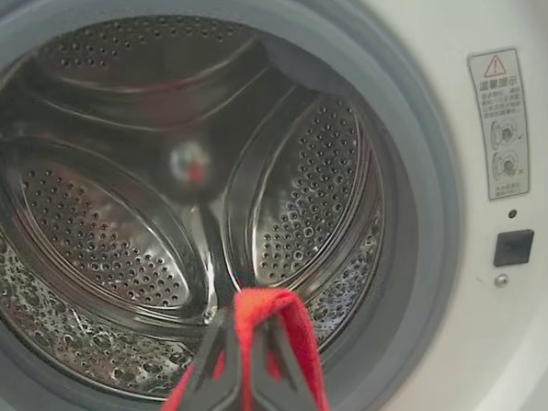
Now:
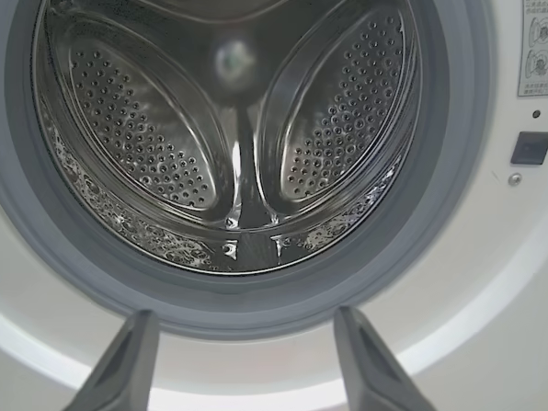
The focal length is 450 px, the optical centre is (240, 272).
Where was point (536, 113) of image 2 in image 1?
[512, 213]
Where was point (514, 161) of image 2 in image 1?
[497, 263]
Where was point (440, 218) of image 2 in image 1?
[429, 330]
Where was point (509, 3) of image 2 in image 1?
[464, 111]
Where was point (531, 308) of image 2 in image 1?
[545, 405]
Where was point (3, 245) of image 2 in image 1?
out of view
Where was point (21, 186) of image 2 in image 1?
out of view
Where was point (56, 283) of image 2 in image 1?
out of view
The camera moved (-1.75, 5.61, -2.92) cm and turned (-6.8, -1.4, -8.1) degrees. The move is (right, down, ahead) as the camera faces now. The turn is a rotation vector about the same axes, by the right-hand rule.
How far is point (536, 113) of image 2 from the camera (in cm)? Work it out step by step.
In image 1: (512, 213)
Lens distortion: too large to triangulate
Estimated depth ≈ 26.0 cm
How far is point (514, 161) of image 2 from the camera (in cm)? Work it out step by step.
In image 1: (497, 263)
Lens distortion: small
With the camera's turn undone = (497, 263) rotated by (6.8, 1.4, 8.1) degrees = (515, 247)
Shift in y = 247 − 161 = 86 px
Pixels from centre = 247 − 272 = -25 px
Depth = (focal length × move down − pixels from centre × move ahead) / shift = (450 × 5.61 − (-25) × (-2.92)) / 86 = (2524.5 − 73) / 86 = 2451.5 / 86 = 28.5 cm
